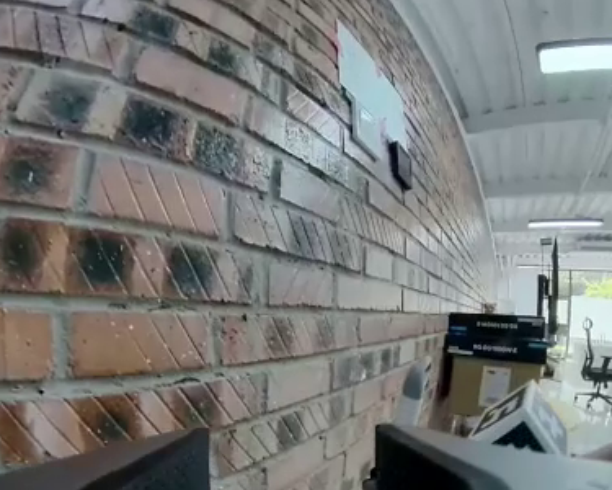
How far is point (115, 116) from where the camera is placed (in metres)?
0.163

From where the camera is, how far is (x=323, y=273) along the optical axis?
0.324 meters

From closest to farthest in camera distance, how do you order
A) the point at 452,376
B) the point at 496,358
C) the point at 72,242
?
the point at 72,242 < the point at 496,358 < the point at 452,376

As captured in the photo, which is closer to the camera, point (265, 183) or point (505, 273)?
point (265, 183)

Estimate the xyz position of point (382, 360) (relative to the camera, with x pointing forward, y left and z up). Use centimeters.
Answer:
(43.1, -15.2, -21.5)

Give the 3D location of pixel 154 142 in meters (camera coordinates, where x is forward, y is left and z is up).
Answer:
(0.186, 0.122, 0.090)

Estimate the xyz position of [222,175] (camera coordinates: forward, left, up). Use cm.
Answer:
(23.1, 7.7, 6.8)

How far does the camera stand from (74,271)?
0.129m

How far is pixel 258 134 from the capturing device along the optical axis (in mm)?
271

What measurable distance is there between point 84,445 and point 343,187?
1.390ft

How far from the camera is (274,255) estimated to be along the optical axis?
0.872 ft

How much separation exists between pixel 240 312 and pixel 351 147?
33.0 centimetres

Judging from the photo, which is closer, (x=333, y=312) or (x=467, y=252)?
(x=333, y=312)

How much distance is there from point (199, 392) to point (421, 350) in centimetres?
62.1

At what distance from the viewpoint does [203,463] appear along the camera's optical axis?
0.062m

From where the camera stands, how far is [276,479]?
21.5cm

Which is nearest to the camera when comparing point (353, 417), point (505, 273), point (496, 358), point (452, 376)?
point (353, 417)

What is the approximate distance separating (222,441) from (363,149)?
0.484 metres

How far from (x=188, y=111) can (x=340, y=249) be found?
0.818 feet

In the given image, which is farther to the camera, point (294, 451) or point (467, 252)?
point (467, 252)

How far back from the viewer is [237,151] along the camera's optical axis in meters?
0.247

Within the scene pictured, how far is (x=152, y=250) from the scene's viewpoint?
174 mm

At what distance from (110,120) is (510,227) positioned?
5114 millimetres
